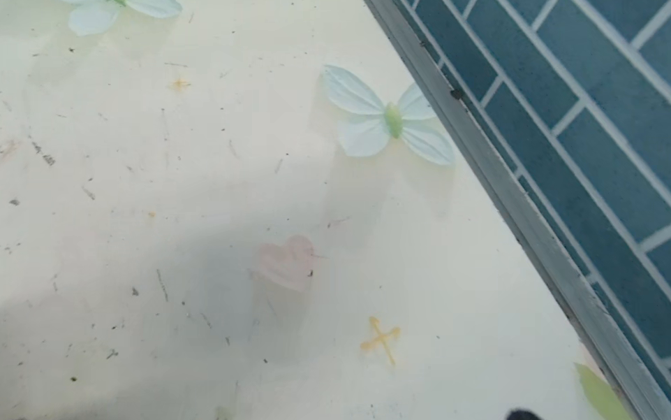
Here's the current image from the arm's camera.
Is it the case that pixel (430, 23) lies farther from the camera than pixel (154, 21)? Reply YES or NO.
YES

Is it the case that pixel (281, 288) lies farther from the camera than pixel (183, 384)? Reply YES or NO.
YES

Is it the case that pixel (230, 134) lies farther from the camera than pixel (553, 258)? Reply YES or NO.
NO

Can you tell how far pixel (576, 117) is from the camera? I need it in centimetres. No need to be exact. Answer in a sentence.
As far as I can tell, pixel (576, 117) is 37 cm from the camera.

